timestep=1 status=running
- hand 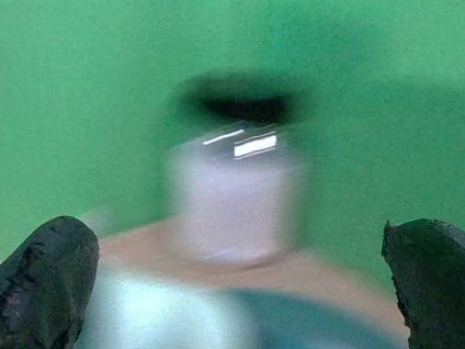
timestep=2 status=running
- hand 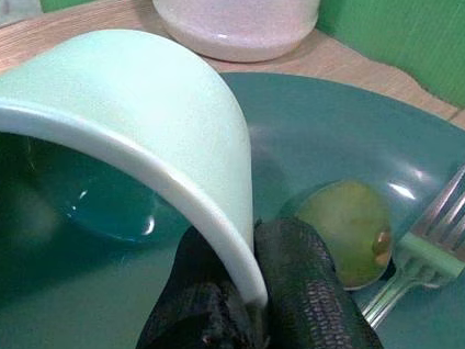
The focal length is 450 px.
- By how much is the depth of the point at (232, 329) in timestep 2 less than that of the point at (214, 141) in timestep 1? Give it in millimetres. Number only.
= 294
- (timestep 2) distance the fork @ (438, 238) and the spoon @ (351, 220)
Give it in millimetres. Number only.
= 37
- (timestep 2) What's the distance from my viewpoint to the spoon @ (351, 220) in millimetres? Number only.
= 151
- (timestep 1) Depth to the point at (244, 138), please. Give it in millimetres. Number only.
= 364
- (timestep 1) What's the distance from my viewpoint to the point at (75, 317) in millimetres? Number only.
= 79
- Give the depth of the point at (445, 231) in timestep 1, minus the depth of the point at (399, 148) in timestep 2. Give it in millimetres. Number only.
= -99
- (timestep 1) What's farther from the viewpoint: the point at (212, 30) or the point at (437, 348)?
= point at (212, 30)
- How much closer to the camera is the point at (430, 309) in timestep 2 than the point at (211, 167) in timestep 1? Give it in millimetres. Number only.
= 207
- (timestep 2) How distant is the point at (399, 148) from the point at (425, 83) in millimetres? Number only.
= 95
